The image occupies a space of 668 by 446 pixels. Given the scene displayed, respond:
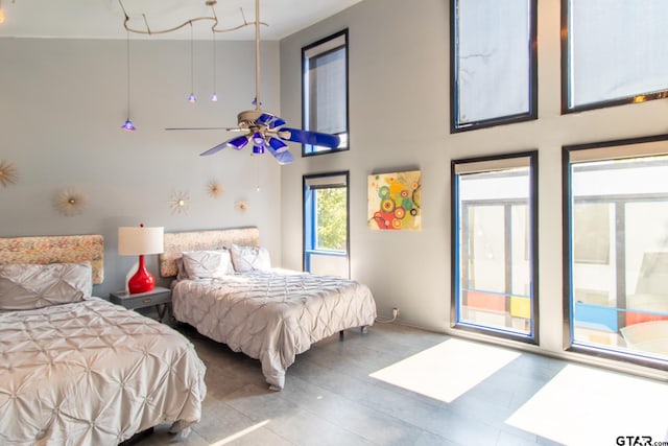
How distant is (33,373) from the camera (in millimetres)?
1854

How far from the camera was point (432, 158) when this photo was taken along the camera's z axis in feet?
13.9

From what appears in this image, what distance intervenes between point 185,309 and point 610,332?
4348 mm

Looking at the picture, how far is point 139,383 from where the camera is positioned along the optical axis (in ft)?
6.88

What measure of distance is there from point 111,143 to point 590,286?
210 inches

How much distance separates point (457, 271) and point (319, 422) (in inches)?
93.4

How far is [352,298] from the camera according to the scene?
12.8 ft

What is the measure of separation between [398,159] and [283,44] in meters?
2.96

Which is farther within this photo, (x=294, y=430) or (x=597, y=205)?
(x=597, y=205)

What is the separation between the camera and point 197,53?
490cm

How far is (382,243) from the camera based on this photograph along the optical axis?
4.74 metres

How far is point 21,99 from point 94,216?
1.34 m

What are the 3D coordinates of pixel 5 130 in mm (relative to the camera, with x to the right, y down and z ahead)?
(-3260, -923, 3566)

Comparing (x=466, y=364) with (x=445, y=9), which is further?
(x=445, y=9)

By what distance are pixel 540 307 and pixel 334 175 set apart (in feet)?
9.98

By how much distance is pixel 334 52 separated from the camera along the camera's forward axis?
527 centimetres

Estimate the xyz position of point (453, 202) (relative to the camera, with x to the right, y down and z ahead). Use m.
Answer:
(1.37, -0.24, 4.11)

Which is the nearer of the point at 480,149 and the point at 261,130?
the point at 261,130

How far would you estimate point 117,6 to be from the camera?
3541 mm

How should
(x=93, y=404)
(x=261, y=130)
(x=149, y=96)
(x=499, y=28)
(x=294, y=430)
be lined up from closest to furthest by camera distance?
(x=93, y=404) → (x=294, y=430) → (x=261, y=130) → (x=499, y=28) → (x=149, y=96)

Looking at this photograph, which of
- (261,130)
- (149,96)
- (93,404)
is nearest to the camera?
(93,404)

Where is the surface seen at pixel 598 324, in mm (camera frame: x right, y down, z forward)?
(2538, 971, 3445)

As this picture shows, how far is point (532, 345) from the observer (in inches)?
142
